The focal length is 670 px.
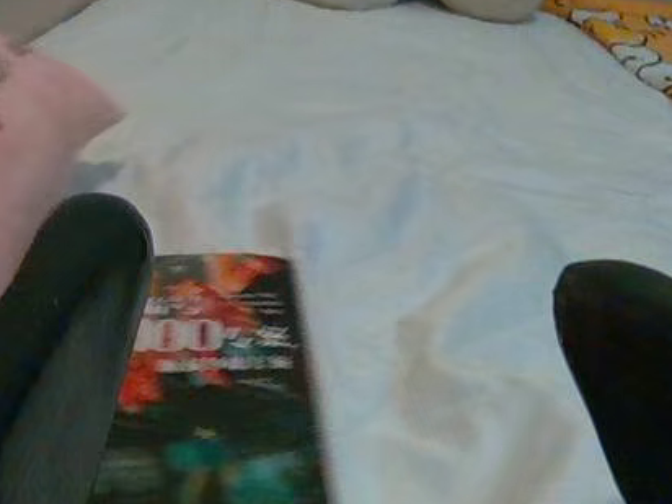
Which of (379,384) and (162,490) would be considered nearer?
(162,490)

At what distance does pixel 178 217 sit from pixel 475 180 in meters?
0.260

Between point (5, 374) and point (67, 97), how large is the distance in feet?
1.176

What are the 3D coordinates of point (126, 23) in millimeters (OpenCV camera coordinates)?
(-268, -291, 823)

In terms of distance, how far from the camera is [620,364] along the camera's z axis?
9.0cm

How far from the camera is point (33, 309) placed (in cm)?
7.0

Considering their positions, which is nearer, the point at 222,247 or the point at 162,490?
the point at 162,490

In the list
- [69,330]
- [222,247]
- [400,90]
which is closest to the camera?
[69,330]

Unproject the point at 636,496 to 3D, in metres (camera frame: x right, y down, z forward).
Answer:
(0.037, 0.030, 0.086)

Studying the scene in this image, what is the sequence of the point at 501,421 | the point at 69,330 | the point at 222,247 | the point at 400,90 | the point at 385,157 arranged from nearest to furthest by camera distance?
the point at 69,330 → the point at 501,421 → the point at 222,247 → the point at 385,157 → the point at 400,90

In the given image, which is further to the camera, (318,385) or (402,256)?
(402,256)

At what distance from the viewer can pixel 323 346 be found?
35.7cm

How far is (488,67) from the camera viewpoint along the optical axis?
33.86 inches

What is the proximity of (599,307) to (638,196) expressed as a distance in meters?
0.548

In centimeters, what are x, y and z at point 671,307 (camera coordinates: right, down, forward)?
(4.1, 0.7, 8.4)

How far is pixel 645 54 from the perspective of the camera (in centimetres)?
99.3

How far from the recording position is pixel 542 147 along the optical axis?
0.659 meters

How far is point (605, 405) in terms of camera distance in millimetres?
93

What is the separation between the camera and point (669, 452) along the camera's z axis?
7.9 centimetres

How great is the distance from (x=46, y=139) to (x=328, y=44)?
57.7 centimetres

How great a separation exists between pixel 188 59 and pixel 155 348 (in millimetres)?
491

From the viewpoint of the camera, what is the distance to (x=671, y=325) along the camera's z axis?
0.267 ft
